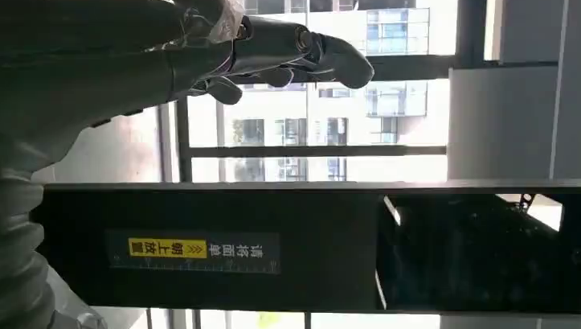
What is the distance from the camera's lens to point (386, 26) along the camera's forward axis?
2468 millimetres

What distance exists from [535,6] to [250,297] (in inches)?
102.23

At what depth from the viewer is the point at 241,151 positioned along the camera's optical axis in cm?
266.2

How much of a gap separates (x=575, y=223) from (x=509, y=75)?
2.240 meters

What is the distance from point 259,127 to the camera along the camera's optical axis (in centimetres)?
264.5

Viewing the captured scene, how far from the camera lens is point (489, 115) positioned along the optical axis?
222.2 cm

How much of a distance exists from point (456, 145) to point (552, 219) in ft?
6.773

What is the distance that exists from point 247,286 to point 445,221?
23.3cm

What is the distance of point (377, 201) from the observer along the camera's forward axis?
37.3 centimetres

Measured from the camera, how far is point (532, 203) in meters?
0.357

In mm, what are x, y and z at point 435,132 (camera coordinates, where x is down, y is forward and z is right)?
(-230, 2485, 1032)

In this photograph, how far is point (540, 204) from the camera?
356mm

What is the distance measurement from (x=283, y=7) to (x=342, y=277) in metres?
2.528

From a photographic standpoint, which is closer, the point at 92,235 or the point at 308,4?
the point at 92,235

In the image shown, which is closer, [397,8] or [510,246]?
[510,246]

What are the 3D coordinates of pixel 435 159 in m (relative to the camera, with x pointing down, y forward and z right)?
(-0.034, 2.495, 1.037)

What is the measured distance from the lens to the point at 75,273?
16.11 inches

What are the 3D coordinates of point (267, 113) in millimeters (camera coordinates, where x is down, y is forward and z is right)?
(-386, 2627, -181)

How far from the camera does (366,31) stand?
8.170 feet

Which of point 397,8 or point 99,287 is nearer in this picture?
point 99,287

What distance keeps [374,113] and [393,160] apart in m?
0.368
